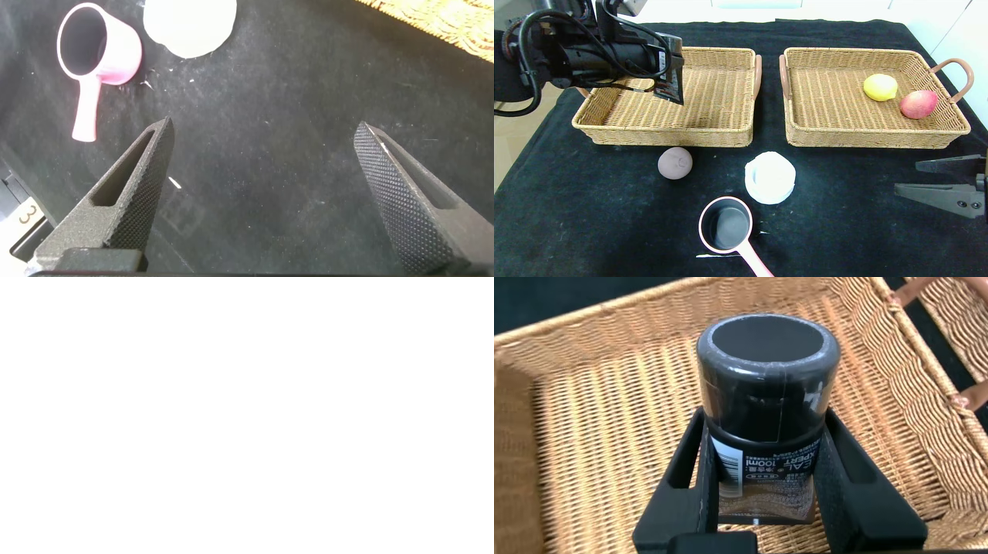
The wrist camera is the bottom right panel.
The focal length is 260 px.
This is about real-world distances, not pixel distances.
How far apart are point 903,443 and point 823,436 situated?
0.208 metres

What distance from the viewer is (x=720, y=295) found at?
28.8 cm

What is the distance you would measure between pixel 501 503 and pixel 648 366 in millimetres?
188

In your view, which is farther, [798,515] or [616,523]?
[616,523]

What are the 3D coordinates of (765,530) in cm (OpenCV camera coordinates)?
(2.3, 10.8, 24.3)

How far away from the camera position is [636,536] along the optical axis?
0.067 m

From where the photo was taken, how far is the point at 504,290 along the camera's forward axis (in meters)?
0.365

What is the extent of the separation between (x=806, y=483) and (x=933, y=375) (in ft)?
0.612

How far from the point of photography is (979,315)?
0.266 meters

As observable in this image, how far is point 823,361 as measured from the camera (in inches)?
3.17

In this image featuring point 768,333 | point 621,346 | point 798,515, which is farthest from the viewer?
point 621,346

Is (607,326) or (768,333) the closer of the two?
(768,333)

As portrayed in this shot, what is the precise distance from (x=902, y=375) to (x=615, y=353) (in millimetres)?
316

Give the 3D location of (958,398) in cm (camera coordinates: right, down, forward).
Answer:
(17.5, -1.4, 20.6)

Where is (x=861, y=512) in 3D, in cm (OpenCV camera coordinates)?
(3.2, 2.6, 6.9)

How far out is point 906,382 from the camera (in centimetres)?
24.9

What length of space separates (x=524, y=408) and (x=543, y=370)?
0.048 meters

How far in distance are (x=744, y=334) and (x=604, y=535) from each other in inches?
9.98

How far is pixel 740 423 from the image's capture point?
3.44 inches

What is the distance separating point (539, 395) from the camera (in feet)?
0.974

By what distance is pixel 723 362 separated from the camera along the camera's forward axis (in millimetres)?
78

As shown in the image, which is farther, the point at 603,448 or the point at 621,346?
the point at 621,346

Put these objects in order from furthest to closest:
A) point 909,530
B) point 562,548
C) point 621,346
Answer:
1. point 621,346
2. point 562,548
3. point 909,530
